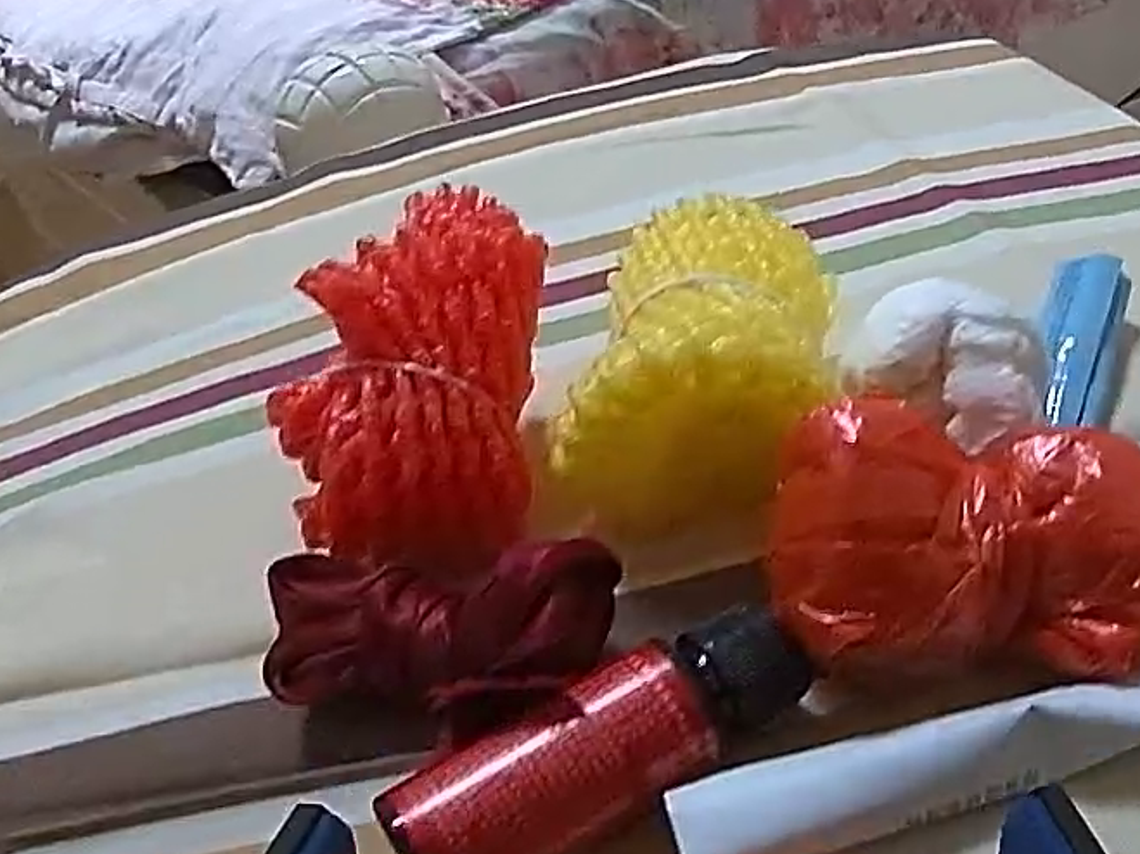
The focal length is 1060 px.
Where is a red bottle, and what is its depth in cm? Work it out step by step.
Position in the image: (557, 787)
Opposite edges: (564, 690), (644, 817)
Size in pixels = sqrt((644 - 564)**2 + (817 - 690)**2) = 150 px
Actual size ~ 2.3 cm
Distance from the camera = focal length * actual size / size in pixels = 1060 * 2.3 / 150 = 16.3 cm
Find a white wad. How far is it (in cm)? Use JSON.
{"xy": [945, 353], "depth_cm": 19.6}
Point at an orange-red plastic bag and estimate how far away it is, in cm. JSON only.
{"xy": [974, 547], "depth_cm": 16.2}
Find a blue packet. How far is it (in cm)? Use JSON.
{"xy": [1083, 331], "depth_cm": 22.4}
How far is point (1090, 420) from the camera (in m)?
0.214
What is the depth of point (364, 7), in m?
0.555
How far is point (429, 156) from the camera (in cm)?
37.6
